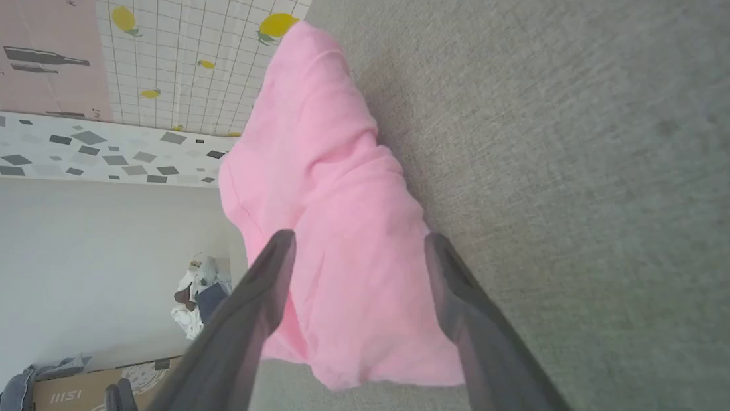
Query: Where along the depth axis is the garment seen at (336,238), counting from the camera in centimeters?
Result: 13.8 centimetres
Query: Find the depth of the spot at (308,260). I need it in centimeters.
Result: 15.3 centimetres
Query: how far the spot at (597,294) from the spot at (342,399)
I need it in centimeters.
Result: 17.1 centimetres
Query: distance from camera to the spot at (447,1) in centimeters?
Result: 13.7 centimetres
